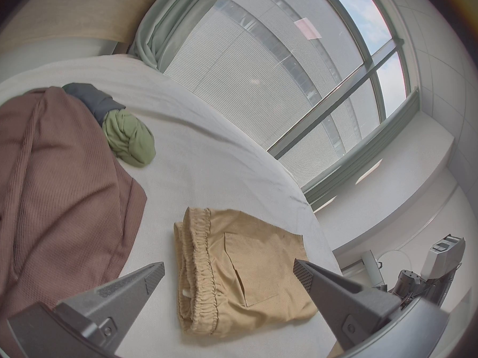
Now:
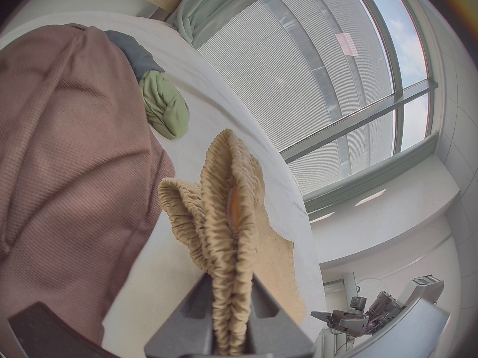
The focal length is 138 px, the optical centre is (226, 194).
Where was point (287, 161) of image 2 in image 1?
[277, 157]
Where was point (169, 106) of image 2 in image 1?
[132, 139]
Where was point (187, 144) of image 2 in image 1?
[157, 168]
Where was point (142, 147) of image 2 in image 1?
[108, 183]
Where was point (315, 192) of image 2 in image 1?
[314, 180]
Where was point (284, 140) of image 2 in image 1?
[271, 137]
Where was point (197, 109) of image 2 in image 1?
[166, 131]
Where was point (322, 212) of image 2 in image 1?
[325, 198]
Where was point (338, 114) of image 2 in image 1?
[319, 98]
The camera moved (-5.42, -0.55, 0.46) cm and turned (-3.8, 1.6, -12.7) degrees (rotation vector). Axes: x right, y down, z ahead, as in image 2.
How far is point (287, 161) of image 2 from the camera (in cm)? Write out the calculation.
Match in image 1: (277, 157)
Lens distortion: small
Without the rotation = (277, 157) rotated by (3.8, -1.6, 12.7) degrees = (281, 159)
Disparity in x = 281 - 287 = -6 px, too small to triangulate
Depth ~ 139.4 cm
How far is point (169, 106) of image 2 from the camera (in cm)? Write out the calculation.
Match in image 1: (132, 139)
Lens distortion: too large to triangulate
Depth ~ 18.5 cm
